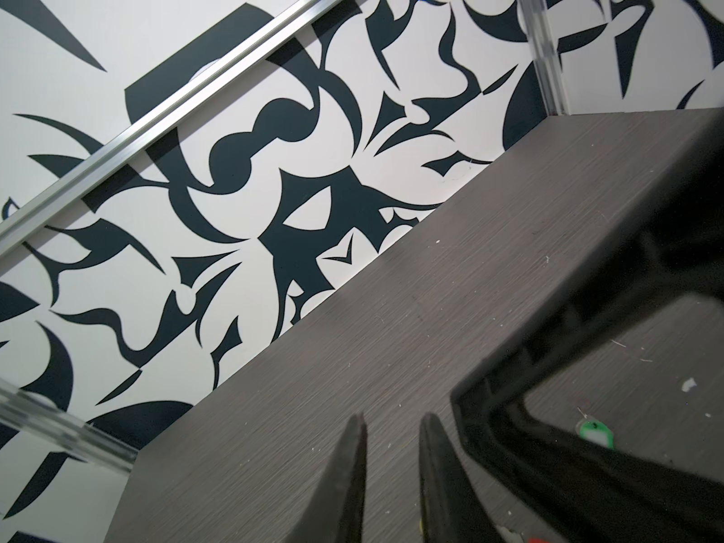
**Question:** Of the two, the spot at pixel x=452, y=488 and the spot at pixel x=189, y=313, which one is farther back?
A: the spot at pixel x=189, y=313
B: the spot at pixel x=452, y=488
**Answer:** A

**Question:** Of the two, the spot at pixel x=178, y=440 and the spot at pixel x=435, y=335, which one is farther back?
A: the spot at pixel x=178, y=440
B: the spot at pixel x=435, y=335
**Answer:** A

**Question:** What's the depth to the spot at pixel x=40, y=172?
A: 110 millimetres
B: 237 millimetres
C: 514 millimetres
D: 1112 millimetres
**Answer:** C

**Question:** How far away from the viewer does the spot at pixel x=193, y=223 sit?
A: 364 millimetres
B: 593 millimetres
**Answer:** B

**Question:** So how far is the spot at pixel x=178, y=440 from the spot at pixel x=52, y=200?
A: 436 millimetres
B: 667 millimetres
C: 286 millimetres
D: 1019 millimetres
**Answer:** A

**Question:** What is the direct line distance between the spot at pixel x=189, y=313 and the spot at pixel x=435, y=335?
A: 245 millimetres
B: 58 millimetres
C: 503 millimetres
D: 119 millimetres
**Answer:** C

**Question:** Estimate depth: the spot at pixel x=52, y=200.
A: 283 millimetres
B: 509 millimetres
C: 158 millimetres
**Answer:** B

